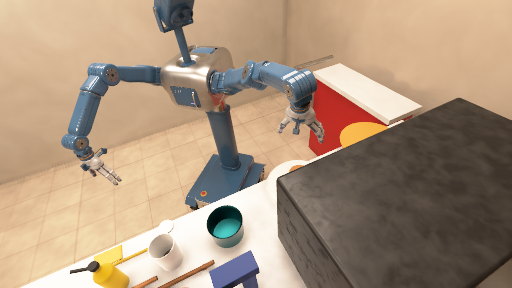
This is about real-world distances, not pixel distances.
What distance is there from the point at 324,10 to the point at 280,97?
128.9cm

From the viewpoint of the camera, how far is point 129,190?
7.352ft

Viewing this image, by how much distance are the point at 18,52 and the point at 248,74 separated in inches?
87.55

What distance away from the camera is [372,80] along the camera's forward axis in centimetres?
173.4

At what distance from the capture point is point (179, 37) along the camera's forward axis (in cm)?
109.7

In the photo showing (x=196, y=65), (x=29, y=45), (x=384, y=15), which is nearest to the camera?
(x=196, y=65)

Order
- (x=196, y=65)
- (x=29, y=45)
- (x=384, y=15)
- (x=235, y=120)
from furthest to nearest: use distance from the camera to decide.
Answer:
1. (x=235, y=120)
2. (x=29, y=45)
3. (x=384, y=15)
4. (x=196, y=65)

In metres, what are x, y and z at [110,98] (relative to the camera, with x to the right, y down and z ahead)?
(-1.509, -0.472, 2.390)

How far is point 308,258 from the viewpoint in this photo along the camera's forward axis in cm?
61.7

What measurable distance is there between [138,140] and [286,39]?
2198 mm

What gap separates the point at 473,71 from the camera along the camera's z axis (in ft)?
4.191

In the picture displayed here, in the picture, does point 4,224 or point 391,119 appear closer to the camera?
point 391,119

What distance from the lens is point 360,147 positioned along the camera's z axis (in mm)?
692

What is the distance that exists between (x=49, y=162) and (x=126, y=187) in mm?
1024

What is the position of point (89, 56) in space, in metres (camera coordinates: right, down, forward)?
(-1.517, -0.797, 2.101)

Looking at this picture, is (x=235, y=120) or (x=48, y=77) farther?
(x=235, y=120)

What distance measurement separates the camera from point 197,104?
1.245 m

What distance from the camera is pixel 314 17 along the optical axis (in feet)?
7.467

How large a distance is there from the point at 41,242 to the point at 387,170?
2605mm

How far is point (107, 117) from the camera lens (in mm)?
2491

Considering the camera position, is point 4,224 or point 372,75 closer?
point 372,75

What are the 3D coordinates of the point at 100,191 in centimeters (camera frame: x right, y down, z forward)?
(-152.4, 46.6, 225.9)

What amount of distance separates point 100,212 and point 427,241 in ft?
7.932
